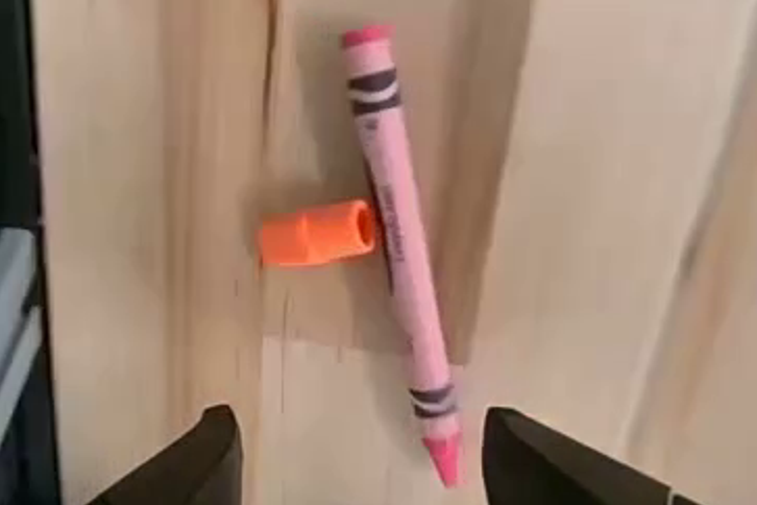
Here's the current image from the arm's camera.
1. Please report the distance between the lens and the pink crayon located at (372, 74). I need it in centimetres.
11.8
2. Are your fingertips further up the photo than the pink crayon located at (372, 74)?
no
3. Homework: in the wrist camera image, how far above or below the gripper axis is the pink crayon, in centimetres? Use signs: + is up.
5.5
